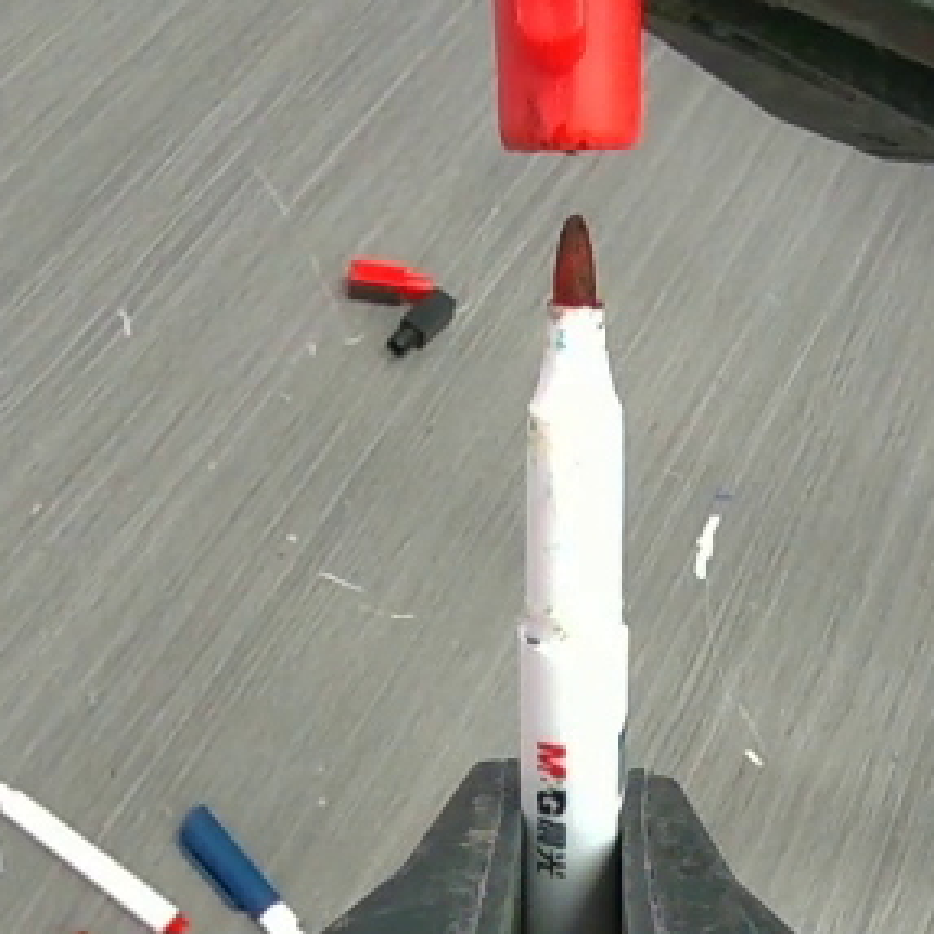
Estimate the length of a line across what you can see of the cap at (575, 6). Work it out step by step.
Real size ≈ 1.1 cm
Endpoints: (495, 10), (638, 4)
Size in pixels = √((638 − 495)² + (10 − 4)²) = 143 px
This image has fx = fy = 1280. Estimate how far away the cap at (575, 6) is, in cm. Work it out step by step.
Depth = focal length × real size ÷ size in pixels = 1280 × 1.1 ÷ 143 = 9.8 cm
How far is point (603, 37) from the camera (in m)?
0.094
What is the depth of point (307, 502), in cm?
48.8
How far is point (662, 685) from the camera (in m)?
0.497
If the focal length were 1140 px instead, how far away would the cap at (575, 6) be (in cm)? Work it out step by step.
Depth = focal length × real size ÷ size in pixels = 1140 × 1.1 ÷ 143 = 8.8 cm
